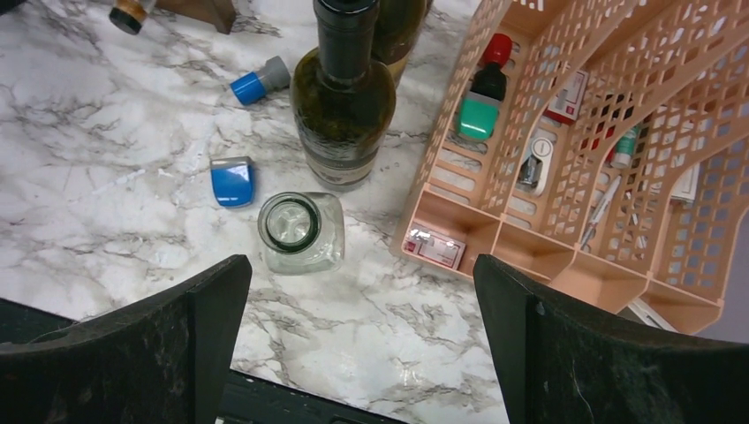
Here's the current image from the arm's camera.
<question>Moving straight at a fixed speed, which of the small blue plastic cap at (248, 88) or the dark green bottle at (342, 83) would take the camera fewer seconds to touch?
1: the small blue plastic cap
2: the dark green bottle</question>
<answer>2</answer>
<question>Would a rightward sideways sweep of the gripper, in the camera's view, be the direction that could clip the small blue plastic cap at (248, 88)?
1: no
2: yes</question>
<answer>1</answer>
